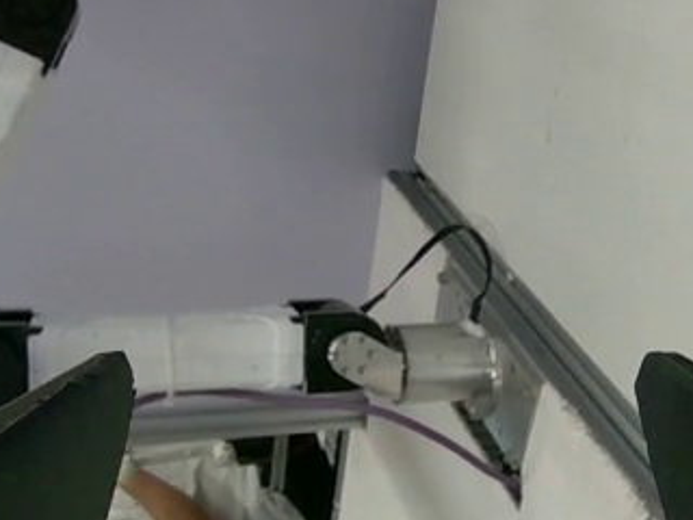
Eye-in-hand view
Taking depth into account, the spot at (514, 57) and the spot at (247, 9) are 0.275m apart.
Between the spot at (624, 421) and the spot at (247, 9), the nearer to the camera turns out to be the spot at (624, 421).
Of the spot at (633, 373) and the spot at (120, 427), the one in front from the camera's view is the spot at (120, 427).
Looking at the spot at (555, 11) and the spot at (659, 161), the one further back is the spot at (555, 11).
